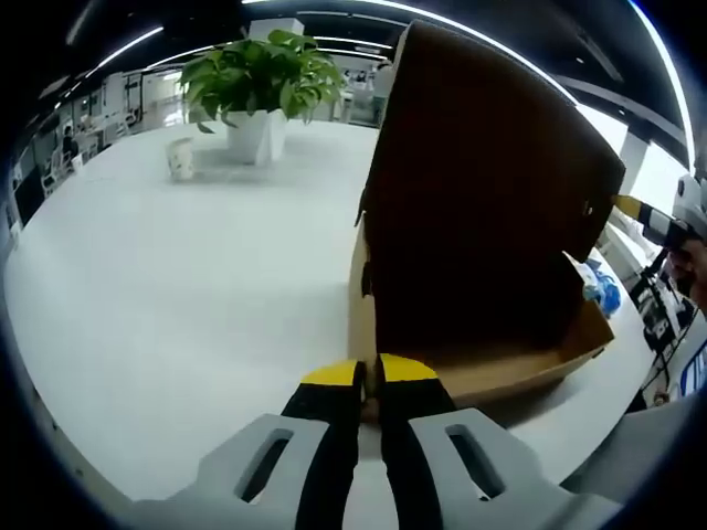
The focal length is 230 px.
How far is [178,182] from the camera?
362 millimetres

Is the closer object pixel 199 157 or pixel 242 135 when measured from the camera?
pixel 242 135

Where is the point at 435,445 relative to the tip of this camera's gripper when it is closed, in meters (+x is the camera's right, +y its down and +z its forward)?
(0.022, -0.001, -0.079)

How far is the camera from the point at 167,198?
1.045 ft

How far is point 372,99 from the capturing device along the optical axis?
220.6 cm

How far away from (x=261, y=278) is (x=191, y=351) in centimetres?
11.2

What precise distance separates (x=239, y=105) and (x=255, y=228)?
0.26m

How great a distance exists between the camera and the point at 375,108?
89.88 inches

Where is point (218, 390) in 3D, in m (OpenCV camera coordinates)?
(-0.121, 0.111, 0.143)

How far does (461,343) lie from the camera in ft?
0.69

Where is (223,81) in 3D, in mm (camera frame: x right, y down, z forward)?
(-250, -314, 272)

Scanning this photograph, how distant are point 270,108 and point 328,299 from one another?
1.268ft

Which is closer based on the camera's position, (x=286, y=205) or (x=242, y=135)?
(x=286, y=205)

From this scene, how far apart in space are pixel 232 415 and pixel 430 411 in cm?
16.1

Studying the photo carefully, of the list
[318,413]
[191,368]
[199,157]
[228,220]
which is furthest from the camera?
[199,157]

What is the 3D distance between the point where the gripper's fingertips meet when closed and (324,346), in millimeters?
87

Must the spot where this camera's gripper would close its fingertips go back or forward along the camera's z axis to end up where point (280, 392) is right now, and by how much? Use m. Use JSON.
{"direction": "forward", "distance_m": 0.034}

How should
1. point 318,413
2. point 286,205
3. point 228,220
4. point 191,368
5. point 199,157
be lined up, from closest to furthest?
1. point 318,413
2. point 191,368
3. point 228,220
4. point 286,205
5. point 199,157

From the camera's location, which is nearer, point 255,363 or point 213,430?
point 213,430

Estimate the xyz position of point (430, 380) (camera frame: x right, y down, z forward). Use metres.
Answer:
(0.027, 0.050, 0.084)

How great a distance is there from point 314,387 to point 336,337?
12.9 centimetres

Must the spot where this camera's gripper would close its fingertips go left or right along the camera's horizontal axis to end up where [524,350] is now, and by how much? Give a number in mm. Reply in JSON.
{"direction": "right", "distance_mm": 185}

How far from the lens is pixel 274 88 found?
0.33 metres

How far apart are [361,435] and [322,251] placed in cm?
21.3

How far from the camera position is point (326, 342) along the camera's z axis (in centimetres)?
20.2

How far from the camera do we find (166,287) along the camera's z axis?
19.7 cm

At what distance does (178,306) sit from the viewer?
0.19 m
